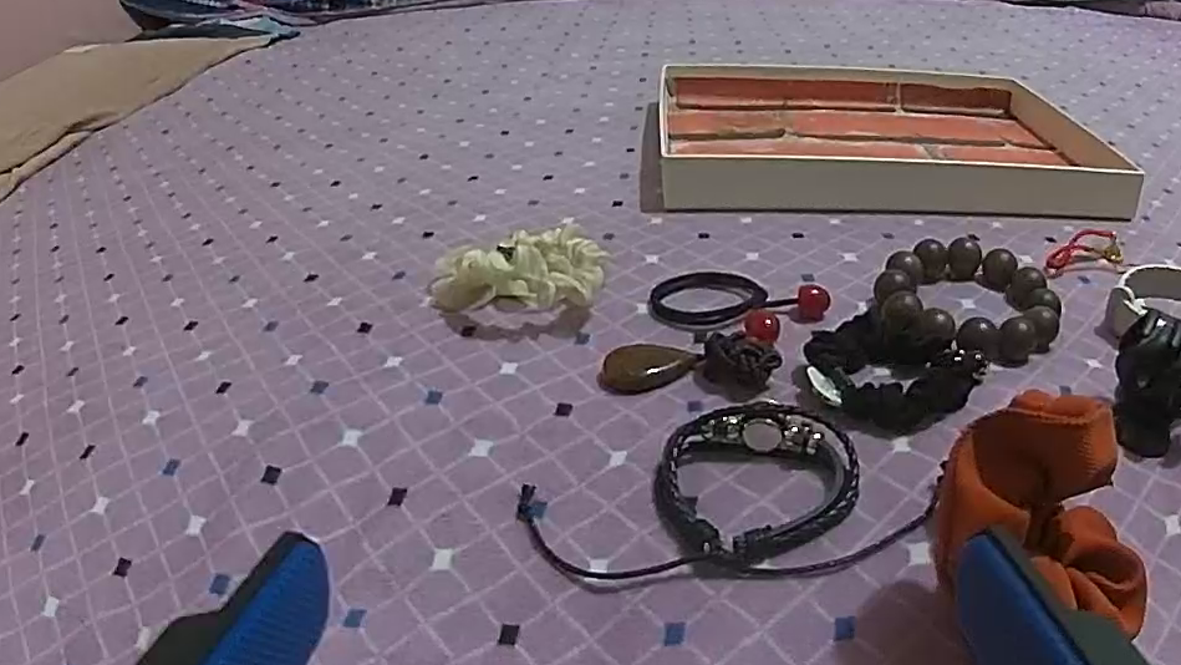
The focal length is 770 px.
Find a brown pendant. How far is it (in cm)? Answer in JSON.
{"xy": [632, 370], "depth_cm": 31.1}
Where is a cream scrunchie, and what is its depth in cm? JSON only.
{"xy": [549, 269], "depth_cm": 36.3}
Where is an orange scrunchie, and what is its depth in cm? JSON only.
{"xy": [1047, 448], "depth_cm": 17.6}
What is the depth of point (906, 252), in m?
0.364
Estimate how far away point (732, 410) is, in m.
0.271
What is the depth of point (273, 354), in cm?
33.4
